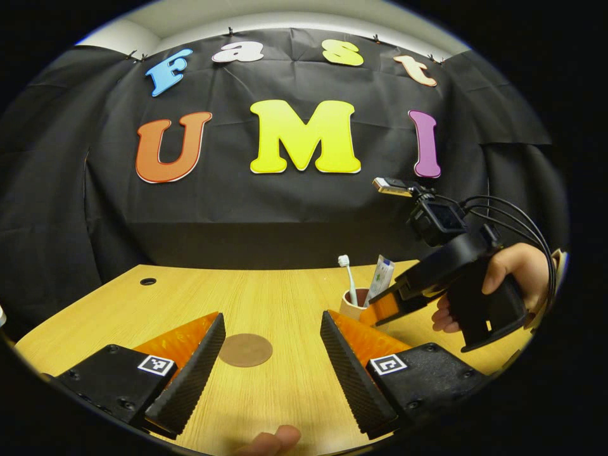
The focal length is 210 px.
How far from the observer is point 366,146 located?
610 mm

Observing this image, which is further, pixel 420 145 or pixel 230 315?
pixel 420 145

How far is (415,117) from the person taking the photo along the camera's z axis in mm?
568

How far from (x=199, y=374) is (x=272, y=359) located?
0.729 feet

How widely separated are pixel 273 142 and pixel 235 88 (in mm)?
305

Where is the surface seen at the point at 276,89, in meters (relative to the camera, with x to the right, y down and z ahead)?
(-0.074, -0.553, 0.551)

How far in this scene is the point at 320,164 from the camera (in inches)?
23.64

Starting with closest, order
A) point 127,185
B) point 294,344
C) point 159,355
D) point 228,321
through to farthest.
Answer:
point 159,355, point 294,344, point 228,321, point 127,185

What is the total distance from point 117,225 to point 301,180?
66.7cm

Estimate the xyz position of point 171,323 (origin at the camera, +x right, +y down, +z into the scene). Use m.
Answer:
(-0.247, 0.212, 0.287)

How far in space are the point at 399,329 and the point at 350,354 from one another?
0.315 metres

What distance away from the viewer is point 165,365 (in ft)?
0.173

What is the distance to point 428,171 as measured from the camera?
60.2 cm

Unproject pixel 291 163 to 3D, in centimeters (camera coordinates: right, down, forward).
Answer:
(-3.5, -22.5, 59.0)

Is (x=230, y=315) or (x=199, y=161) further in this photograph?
(x=199, y=161)

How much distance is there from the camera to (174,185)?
52.7 centimetres

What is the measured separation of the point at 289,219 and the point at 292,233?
0.050 metres

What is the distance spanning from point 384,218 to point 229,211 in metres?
0.502

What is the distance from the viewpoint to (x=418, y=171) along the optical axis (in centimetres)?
60.7

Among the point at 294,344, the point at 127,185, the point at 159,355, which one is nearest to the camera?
the point at 159,355

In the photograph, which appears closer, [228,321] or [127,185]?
[228,321]

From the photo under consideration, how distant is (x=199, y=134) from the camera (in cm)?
53.2

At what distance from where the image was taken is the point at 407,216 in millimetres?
657
